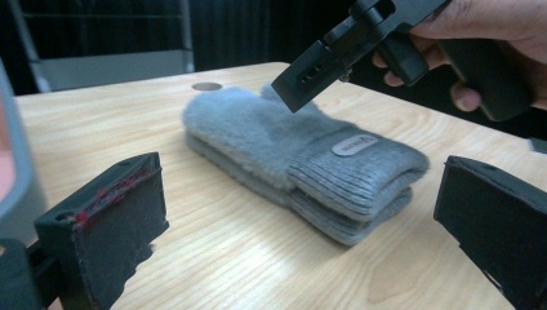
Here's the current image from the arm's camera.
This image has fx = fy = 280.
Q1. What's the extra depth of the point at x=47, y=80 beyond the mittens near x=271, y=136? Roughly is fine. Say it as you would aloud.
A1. forty-six inches

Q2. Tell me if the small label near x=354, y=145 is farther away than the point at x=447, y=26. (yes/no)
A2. yes

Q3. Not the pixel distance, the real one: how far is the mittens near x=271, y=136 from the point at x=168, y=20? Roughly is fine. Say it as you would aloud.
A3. sixty-nine inches

